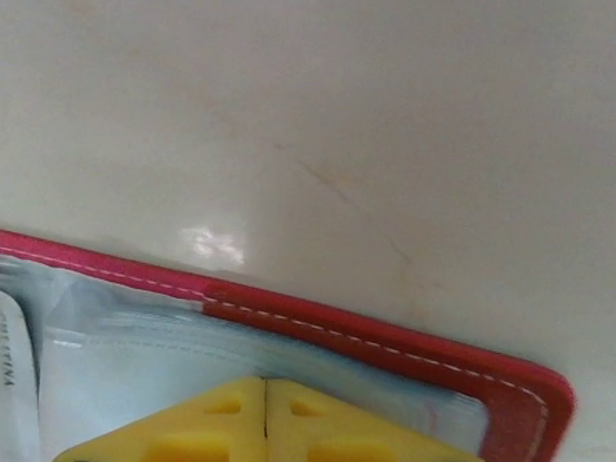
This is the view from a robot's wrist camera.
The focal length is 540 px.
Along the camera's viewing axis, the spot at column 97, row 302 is 3.8 inches out.
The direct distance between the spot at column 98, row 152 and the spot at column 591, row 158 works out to 2.8 inches.
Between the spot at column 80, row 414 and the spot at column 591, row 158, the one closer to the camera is the spot at column 591, row 158.
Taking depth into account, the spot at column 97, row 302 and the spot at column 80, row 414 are 0.9 inches apart.
